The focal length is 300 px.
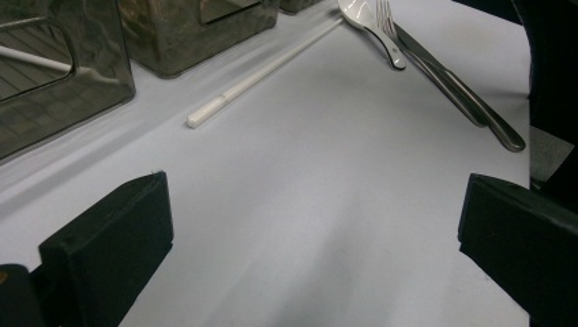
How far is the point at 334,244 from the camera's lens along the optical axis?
155 mm

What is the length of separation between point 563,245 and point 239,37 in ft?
0.854

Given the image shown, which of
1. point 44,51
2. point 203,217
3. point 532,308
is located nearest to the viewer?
point 532,308

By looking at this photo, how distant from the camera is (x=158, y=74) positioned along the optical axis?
0.721ft

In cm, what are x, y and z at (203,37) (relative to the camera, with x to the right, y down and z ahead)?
(-6.4, -9.6, 22.5)

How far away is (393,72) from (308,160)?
0.507 feet

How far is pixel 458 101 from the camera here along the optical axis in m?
0.265

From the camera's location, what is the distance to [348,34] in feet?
1.059

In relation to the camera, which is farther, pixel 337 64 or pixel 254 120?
pixel 337 64

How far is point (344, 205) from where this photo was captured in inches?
6.81

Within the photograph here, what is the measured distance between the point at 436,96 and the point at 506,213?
232 millimetres

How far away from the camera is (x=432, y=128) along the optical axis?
0.781 feet

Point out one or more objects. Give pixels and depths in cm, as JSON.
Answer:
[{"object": "fork", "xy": [389, 18], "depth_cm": 34.5}, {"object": "white spoon", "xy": [368, 21], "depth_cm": 33.5}, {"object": "knife", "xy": [464, 96], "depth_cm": 27.1}]

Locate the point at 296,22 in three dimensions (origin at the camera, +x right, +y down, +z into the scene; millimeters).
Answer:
(9, -153, 320)

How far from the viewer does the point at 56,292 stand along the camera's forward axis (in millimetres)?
52

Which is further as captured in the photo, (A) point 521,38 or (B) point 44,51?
(A) point 521,38

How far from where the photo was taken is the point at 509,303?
150 millimetres

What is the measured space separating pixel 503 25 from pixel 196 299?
0.552 metres
